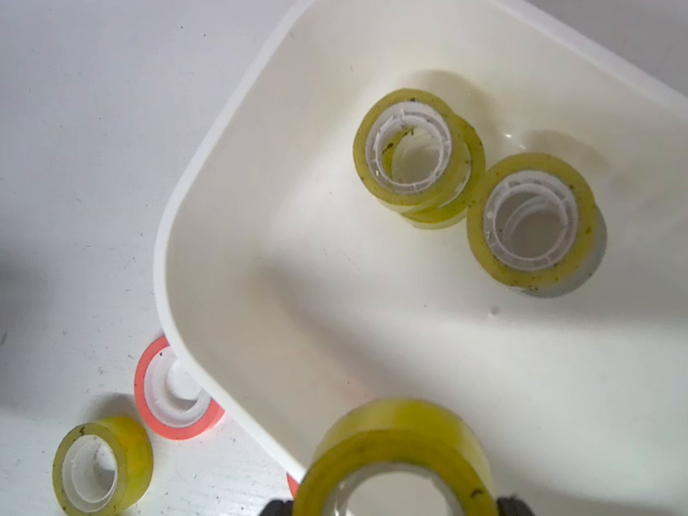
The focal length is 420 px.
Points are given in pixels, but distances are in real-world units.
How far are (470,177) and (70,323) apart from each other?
23.7cm

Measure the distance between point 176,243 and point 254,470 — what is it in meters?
0.12

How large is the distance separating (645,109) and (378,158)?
98mm

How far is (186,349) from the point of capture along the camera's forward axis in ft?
0.53

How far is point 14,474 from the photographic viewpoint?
10.46 inches

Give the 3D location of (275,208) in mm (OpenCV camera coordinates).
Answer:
(-32, -22, 215)

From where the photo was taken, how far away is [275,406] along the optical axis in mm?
165

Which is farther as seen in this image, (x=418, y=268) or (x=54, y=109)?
(x=54, y=109)

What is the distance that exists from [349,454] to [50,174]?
27.2cm

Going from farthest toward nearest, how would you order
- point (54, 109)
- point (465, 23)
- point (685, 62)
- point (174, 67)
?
point (54, 109)
point (174, 67)
point (685, 62)
point (465, 23)

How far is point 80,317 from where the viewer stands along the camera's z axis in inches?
10.30

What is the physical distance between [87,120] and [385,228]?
0.631ft

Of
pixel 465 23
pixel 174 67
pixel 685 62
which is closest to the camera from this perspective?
pixel 465 23

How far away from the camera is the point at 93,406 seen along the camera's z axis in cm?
25.4

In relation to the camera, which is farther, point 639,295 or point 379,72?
point 379,72

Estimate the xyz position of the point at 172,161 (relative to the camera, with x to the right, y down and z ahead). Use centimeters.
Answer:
(-9.4, -5.0, 25.3)

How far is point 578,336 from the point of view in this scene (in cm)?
17.9

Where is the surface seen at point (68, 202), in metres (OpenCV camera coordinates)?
(-0.160, -0.030, 0.271)

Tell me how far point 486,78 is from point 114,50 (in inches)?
8.64

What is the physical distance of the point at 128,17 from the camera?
0.27 m

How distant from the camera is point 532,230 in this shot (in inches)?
6.62

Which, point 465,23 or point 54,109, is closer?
point 465,23

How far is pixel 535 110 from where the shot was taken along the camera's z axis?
0.17m
